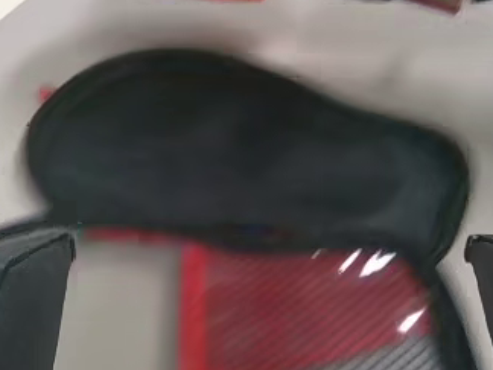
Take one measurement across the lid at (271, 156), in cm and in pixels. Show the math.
Real size ≈ 26.9 cm
Opposite edges: (31, 123), (468, 183)
Size in the image = √((468 − 31)² + (183 − 123)²) = 441 px
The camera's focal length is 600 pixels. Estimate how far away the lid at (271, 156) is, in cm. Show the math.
Distance from the camera = focal length × real size ÷ size in the image = 600 × 26.9 ÷ 441 = 36.6 cm
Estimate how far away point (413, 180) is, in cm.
32.3
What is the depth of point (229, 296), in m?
0.276
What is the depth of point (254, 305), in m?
0.271
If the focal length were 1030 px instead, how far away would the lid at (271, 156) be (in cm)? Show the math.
Distance from the camera = focal length × real size ÷ size in the image = 1030 × 26.9 ÷ 441 = 62.8 cm
